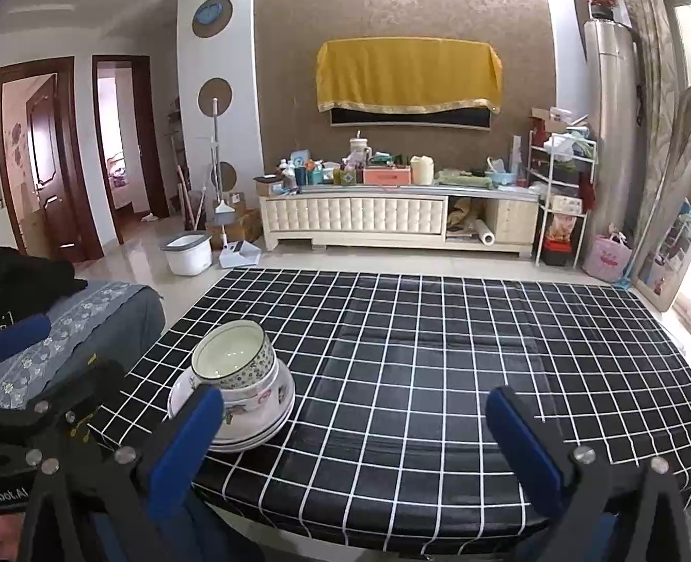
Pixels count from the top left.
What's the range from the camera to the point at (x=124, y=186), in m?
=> 3.664
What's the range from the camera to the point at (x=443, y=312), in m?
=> 0.638
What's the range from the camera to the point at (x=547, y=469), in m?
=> 0.063
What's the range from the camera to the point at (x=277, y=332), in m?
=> 0.611
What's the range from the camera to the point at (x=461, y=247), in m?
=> 1.925
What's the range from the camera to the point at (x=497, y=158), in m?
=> 1.911
